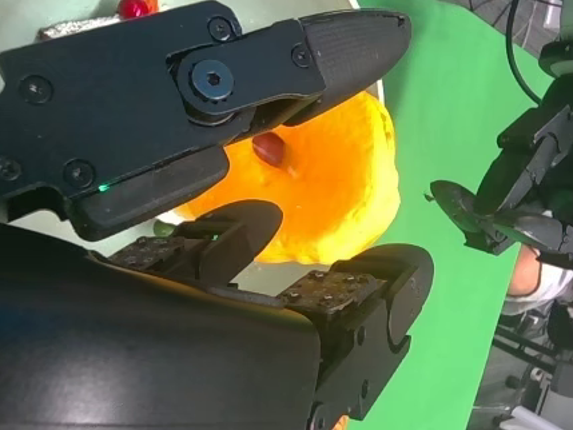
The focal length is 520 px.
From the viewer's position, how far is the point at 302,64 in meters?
0.090

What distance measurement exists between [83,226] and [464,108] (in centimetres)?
44.3

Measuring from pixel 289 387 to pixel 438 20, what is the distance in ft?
1.322

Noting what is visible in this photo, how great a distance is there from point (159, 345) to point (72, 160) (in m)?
0.029

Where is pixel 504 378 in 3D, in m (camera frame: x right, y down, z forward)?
(1.024, 0.772, 2.370)

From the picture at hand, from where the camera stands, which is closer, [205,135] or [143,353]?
[143,353]

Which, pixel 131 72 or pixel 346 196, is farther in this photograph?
pixel 346 196

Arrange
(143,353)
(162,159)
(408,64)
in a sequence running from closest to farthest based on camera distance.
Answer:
(143,353)
(162,159)
(408,64)

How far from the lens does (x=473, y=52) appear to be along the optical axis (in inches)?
17.61

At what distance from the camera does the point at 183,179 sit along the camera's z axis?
0.083m

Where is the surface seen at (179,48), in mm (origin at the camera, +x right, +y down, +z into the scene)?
(-16, -25, 80)

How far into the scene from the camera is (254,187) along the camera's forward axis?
0.250 meters

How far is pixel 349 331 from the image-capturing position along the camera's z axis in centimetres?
10.3

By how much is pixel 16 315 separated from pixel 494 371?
2.540 m

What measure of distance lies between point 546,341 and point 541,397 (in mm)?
1430

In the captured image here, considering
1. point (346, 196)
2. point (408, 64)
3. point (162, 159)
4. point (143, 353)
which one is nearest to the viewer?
point (143, 353)

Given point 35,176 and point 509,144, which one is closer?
point 35,176

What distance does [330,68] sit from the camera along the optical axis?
9.4 centimetres

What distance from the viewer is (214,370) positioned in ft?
0.212

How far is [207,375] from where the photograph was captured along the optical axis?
64 mm

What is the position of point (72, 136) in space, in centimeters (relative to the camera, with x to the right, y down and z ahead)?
(-2.9, -1.1, 7.3)

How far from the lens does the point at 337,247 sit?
0.246 meters

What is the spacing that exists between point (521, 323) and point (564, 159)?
112.0cm
